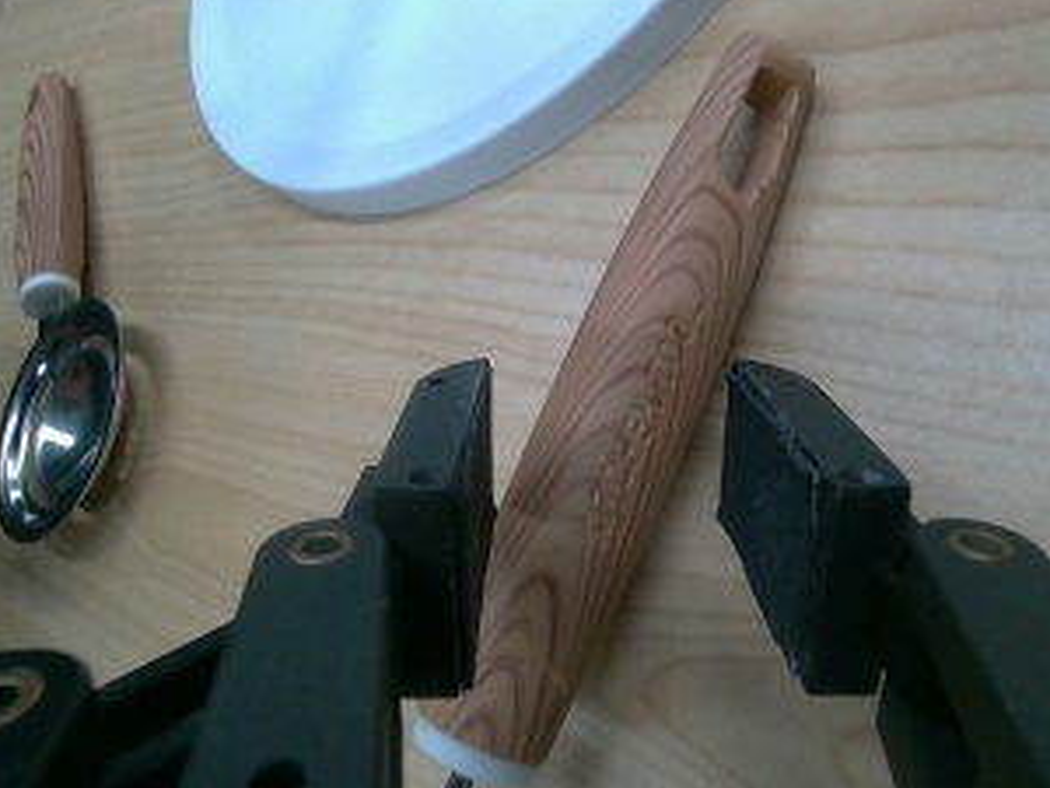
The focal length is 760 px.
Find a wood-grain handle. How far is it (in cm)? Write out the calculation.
Position in the image: (638, 418)
Endpoints: (475, 763), (774, 49)
Size in the image = √((774 − 475)² + (763 − 49)²) = 774 px
True size ≈ 11.6 cm
Distance = focal length × true size ÷ size in the image = 760 × 11.6 ÷ 774 = 11.4 cm
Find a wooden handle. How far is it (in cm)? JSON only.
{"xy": [47, 173], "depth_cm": 26.5}
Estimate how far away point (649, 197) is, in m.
0.13
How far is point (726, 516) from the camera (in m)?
0.10
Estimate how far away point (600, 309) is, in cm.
11.8
